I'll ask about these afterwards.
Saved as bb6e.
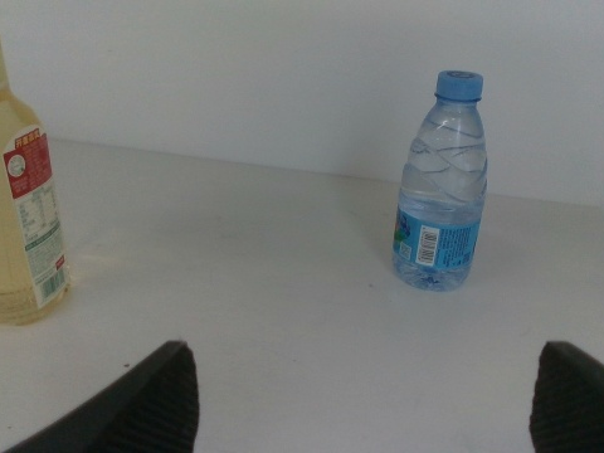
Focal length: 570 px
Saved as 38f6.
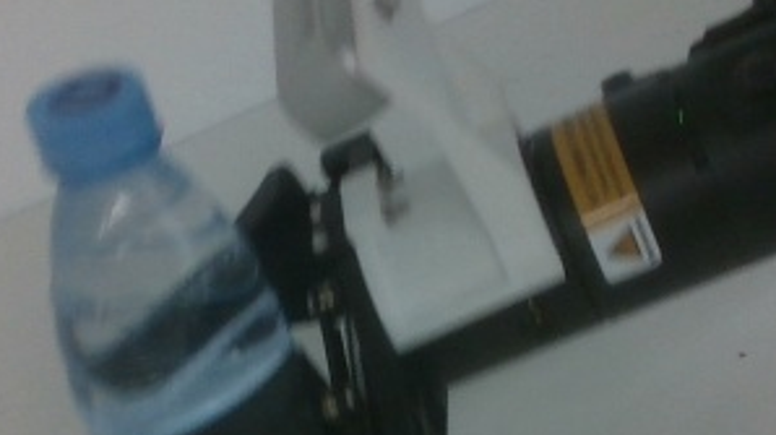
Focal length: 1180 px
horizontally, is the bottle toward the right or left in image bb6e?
right
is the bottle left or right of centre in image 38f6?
left
